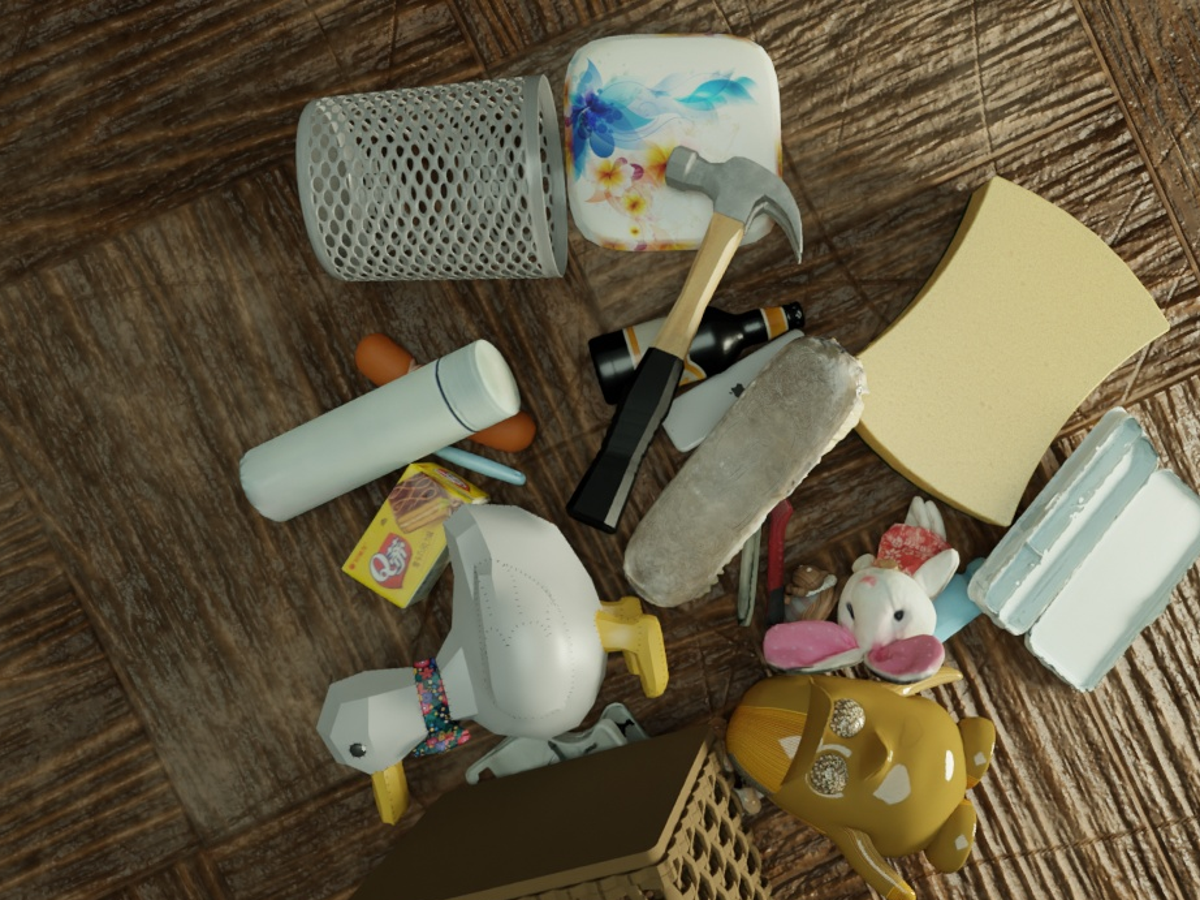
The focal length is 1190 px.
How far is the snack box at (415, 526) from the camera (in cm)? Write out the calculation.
Edges: (454, 472), (376, 594)
Physical size across the line of sight ~ 11.9 cm
Size in pixels = sqrt((454 - 376)**2 + (594 - 472)**2) = 145 px
Distance = focal length * physical size / size in pixels = 1190 * 11.9 / 145 = 97.7 cm
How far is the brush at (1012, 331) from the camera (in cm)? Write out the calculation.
Edges: (1094, 231), (899, 472)
Physical size across the line of sight ~ 26.5 cm
Size in pixels = sqrt((1094 - 899)**2 + (472 - 231)**2) = 310 px
Distance = focal length * physical size / size in pixels = 1190 * 26.5 / 310 = 101.7 cm
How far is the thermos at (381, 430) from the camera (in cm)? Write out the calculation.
Edges: (246, 495), (511, 370)
Physical size across the line of sight ~ 23.7 cm
Size in pixels = sqrt((511 - 246)**2 + (495 - 370)**2) = 293 px
Distance = focal length * physical size / size in pixels = 1190 * 23.7 / 293 = 96.3 cm
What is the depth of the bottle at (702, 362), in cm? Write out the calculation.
Edges: (594, 373), (805, 317)
Physical size across the line of sight ~ 18.5 cm
Size in pixels = sqrt((805 - 594)**2 + (373 - 317)**2) = 218 px
Distance = focal length * physical size / size in pixels = 1190 * 18.5 / 218 = 101.0 cm
